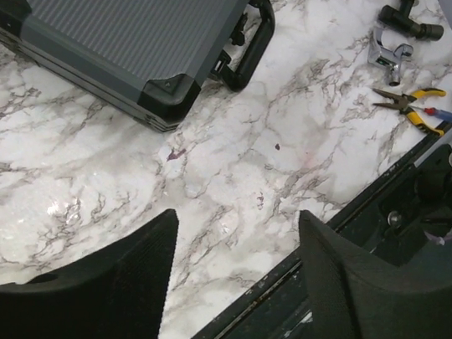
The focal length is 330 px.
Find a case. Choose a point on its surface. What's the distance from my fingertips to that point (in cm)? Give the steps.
Where the fingertips would meet: pixel (237, 217), depth ≈ 14.9 cm
Case: pixel (138, 38), depth ≈ 32.1 cm
Ahead = object depth - fingertip depth = 32.1 - 14.9 = 17.2 cm
Right of the fingertips ≈ -10.5 cm
Down from the fingertips ≈ -15.4 cm
Distance = sqrt(ahead^2 + right^2 + down^2) = sqrt(17.2^2 + (-10.5)^2 + (-15.4)^2) = 25.4 cm
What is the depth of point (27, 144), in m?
0.366
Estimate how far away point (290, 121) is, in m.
0.493
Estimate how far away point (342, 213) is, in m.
0.520
